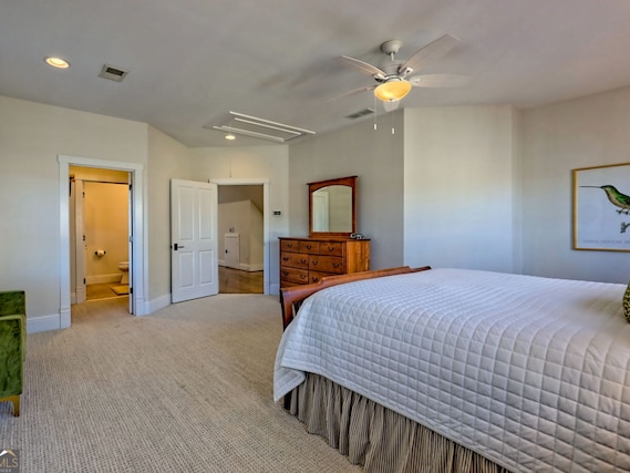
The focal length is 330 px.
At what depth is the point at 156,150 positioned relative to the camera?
464cm

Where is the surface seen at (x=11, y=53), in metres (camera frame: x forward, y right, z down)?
(2.55, -2.45, -1.48)

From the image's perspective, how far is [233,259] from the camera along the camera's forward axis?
29.7 feet

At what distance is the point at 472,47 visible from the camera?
2640mm

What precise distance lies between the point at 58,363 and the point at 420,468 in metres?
3.00

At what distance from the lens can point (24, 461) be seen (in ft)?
5.27

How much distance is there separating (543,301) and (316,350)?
1.18m

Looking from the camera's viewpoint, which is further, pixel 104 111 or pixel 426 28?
pixel 104 111

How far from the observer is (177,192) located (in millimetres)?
4979

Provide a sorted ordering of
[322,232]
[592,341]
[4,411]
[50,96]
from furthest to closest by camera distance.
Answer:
[322,232]
[50,96]
[4,411]
[592,341]

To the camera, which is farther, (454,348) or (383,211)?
(383,211)

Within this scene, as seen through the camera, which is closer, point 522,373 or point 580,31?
point 522,373

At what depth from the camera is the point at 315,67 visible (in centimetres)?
290

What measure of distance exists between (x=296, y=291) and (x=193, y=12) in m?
1.95

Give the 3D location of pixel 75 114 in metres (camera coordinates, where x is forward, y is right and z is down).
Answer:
(3.85, -2.90, -1.48)

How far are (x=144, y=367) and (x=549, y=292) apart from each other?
301 cm

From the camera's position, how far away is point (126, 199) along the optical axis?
22.4ft

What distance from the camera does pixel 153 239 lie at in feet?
15.1

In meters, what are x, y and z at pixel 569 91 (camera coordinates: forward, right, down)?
(3.58, 2.70, -1.54)

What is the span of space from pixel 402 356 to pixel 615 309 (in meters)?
0.97

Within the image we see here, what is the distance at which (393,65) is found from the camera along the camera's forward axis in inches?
99.6

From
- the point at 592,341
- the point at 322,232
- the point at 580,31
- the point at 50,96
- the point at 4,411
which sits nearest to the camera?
the point at 592,341

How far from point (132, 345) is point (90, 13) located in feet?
9.29
